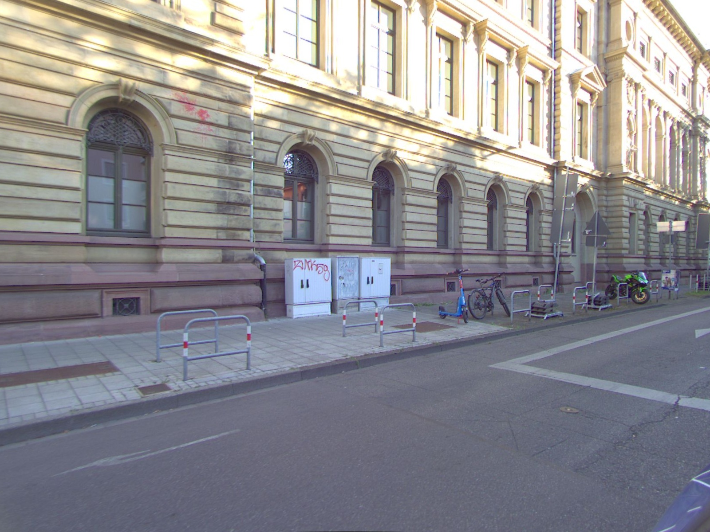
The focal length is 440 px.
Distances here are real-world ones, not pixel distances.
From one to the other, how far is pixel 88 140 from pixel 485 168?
1304 cm

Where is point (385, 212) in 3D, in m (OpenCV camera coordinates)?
(1.00, -1.70, 14.37)

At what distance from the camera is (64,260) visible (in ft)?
25.1

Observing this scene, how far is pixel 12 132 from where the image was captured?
711 cm

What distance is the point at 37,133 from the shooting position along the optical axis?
7.38m

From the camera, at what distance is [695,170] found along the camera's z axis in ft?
107

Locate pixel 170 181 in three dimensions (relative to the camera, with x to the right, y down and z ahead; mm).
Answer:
(-3722, -1644, 8830)

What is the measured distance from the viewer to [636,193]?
2328 cm

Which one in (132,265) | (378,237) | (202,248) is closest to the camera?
(132,265)

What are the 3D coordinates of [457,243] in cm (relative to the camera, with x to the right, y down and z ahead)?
(371, -80, 1597)

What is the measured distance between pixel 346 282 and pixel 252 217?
2.97 meters

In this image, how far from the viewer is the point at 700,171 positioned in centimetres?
3272

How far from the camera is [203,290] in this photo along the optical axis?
910cm

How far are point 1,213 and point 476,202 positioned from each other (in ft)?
45.1

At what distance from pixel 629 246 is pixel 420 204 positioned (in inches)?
586

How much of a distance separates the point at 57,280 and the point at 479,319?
8.75 meters

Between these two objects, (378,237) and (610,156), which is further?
(610,156)

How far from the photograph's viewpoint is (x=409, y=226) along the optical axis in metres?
14.0

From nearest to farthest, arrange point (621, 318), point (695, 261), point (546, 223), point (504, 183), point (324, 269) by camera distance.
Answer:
1. point (324, 269)
2. point (621, 318)
3. point (504, 183)
4. point (546, 223)
5. point (695, 261)

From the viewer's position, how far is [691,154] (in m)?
32.6

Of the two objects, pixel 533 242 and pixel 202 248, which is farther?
pixel 533 242

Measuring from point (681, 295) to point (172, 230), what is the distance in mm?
20875

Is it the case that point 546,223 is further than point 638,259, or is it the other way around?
point 638,259
